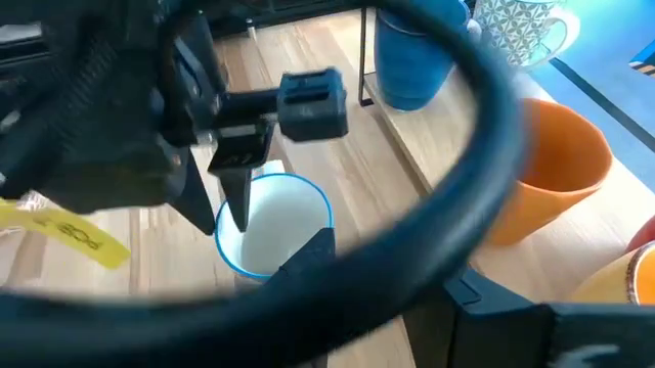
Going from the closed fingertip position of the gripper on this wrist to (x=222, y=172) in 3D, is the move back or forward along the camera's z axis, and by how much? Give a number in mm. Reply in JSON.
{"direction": "forward", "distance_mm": 67}

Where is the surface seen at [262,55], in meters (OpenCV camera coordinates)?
(-0.112, -0.202, 0.520)

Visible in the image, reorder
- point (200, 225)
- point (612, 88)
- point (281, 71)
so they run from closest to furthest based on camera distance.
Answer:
point (200, 225) < point (281, 71) < point (612, 88)

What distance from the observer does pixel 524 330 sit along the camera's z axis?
4.4 centimetres

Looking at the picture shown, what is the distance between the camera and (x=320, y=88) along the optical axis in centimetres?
15.5

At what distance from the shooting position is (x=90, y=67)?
117mm

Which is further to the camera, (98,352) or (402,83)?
(402,83)

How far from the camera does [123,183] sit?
11.8 cm

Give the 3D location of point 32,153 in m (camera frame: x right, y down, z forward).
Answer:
(-0.095, -0.010, 0.104)

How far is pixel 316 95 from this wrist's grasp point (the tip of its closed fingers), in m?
0.076

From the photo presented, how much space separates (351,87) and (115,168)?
39.8 centimetres

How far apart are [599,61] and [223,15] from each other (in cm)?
211.0

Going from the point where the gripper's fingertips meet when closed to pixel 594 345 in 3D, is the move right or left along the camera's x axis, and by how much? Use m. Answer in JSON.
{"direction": "right", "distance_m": 0.018}

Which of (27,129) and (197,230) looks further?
(197,230)

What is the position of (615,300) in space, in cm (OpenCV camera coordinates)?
(14.7, 6.0, 17.1)

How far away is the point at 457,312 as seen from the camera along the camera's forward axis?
61mm

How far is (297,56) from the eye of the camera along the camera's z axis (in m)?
0.517

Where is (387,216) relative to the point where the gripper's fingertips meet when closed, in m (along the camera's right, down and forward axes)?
(0.047, 0.016, 0.247)

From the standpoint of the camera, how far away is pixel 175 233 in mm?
350

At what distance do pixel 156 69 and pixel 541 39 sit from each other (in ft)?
1.193

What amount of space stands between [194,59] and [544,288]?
0.296 metres

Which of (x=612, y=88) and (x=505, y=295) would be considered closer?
(x=505, y=295)

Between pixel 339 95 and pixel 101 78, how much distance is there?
0.301 ft

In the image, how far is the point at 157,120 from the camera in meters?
0.109

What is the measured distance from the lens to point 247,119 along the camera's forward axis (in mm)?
170

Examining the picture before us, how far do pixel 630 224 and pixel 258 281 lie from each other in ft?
1.073

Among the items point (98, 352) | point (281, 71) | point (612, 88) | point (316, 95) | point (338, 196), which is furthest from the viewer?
point (612, 88)
